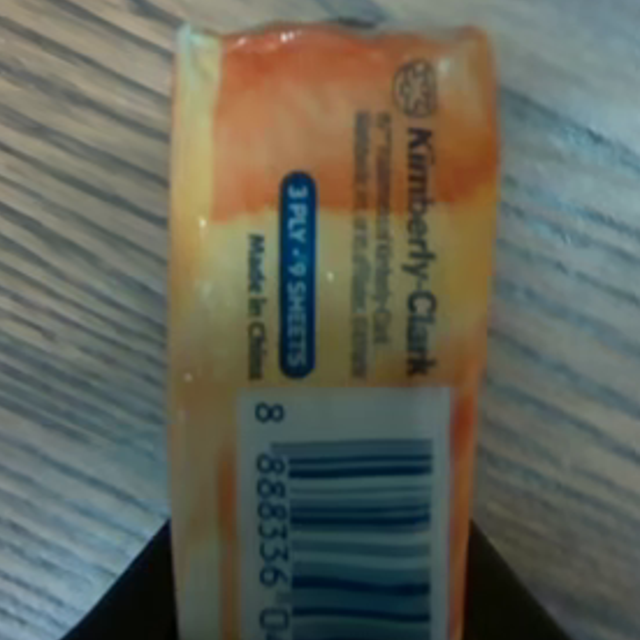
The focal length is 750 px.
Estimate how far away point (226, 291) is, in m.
0.066
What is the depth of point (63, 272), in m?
0.109
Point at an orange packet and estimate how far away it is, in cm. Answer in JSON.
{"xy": [335, 119], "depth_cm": 6.5}
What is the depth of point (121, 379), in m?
0.109
